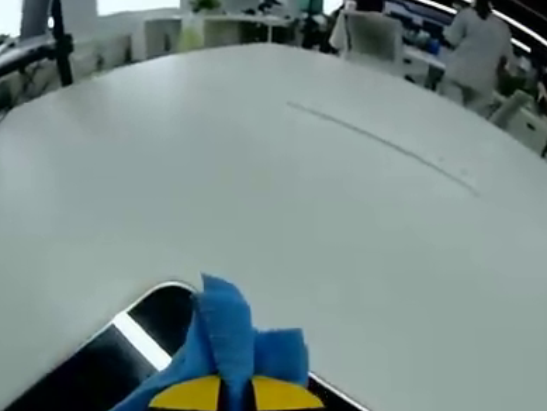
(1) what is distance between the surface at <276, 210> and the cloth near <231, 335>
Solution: Roughly 12.6 centimetres in a straight line.
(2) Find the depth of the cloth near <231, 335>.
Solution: About 11.4 centimetres.
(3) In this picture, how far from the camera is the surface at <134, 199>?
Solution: That's 21.9 centimetres.
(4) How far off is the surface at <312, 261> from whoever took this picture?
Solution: 19.3 centimetres or so.
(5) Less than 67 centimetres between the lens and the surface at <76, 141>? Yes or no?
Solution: Yes.
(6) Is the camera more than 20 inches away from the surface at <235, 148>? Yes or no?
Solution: No.
